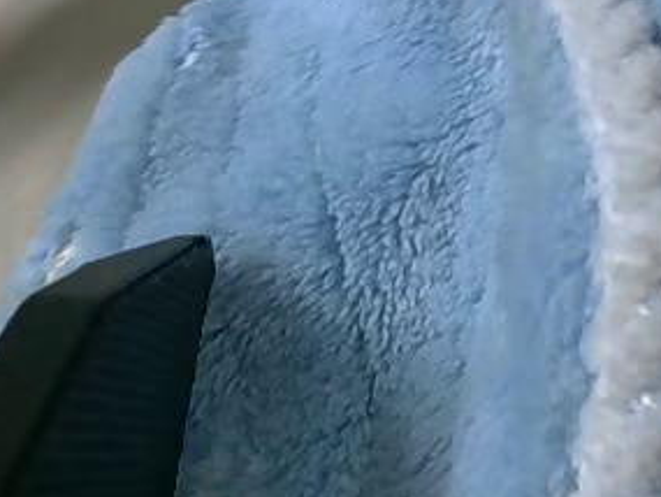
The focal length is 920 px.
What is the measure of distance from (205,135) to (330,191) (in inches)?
0.96

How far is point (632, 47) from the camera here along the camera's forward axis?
0.07 metres

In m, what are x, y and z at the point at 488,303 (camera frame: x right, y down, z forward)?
(0.013, 0.005, 0.078)

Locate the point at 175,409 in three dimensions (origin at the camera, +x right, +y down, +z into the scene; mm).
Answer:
(-15, 15, 91)

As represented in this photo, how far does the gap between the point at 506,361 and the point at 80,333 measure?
0.110 feet

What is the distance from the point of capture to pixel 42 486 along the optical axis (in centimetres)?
6.7

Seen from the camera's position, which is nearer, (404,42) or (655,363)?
(655,363)

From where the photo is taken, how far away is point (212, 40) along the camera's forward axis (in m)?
0.12

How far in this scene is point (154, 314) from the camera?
0.09 meters

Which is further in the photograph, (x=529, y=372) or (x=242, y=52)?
(x=242, y=52)

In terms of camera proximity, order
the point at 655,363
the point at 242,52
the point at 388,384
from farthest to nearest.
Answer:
the point at 242,52
the point at 388,384
the point at 655,363

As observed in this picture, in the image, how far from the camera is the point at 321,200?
0.10m

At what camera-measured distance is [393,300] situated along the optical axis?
8.9 cm

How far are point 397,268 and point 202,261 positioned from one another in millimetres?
22

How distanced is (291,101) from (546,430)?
57 mm

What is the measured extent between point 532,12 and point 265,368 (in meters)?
0.04

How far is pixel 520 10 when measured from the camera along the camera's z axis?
82 millimetres

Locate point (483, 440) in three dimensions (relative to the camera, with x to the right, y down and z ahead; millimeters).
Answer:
(12, 15, 72)

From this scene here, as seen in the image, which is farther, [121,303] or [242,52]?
[242,52]

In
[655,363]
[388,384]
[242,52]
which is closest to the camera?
[655,363]

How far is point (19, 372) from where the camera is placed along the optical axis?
0.236ft

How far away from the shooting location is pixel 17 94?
25.5 centimetres

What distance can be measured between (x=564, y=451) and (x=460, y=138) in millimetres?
34
